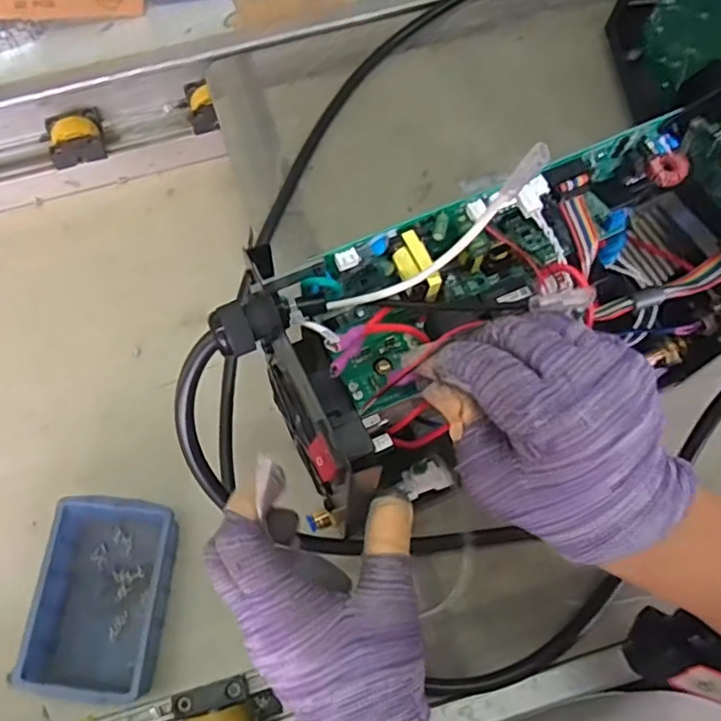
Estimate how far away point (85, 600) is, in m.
0.46
